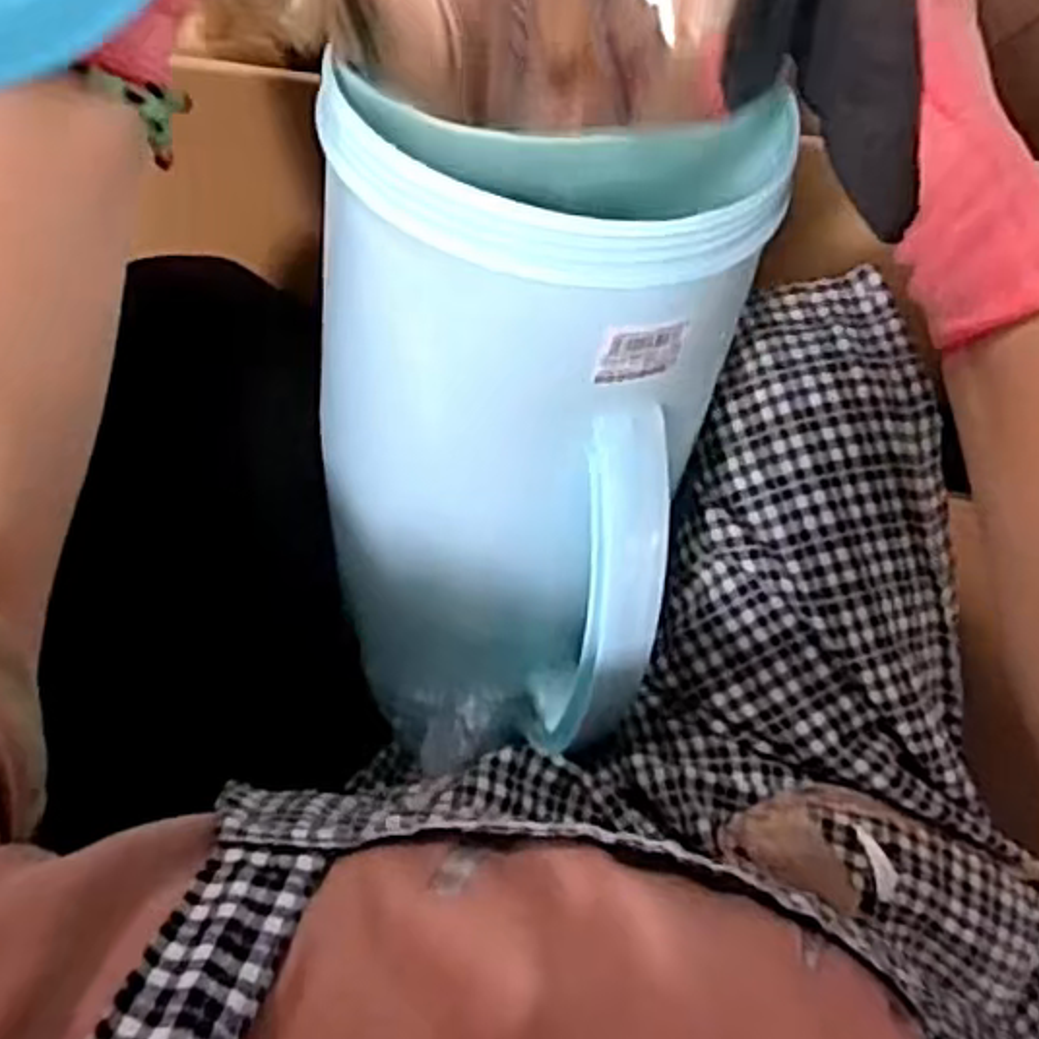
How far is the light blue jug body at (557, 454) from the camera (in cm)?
43.1
